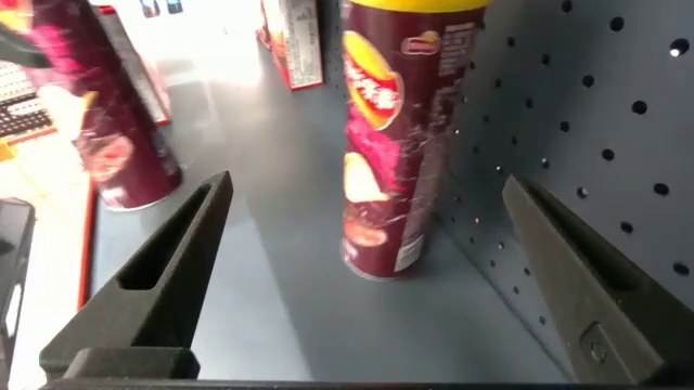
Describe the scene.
A dark two-fingered gripper reaches toward a dark red chip canister with a yellow top on a grey shelf. Another dark red canister is at the left, with red and white boxes behind. A grey panel with round holes runs along the right side.

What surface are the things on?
A smooth grey shelf

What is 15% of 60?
It's 9

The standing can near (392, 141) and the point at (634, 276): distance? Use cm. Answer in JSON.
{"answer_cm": 12}

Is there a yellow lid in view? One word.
Yes

